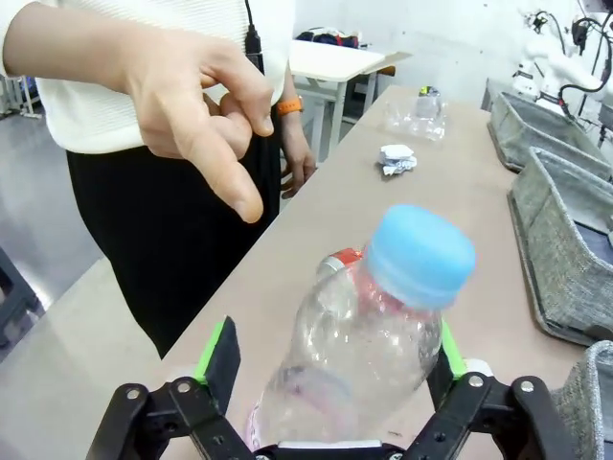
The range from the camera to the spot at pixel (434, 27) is 2.822 m.
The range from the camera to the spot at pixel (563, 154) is 0.474 m.
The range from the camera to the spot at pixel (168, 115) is 0.171 m.
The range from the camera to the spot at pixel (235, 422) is 0.200 m.
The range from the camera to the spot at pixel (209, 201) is 0.426 m.
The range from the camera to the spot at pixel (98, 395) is 0.987 m.
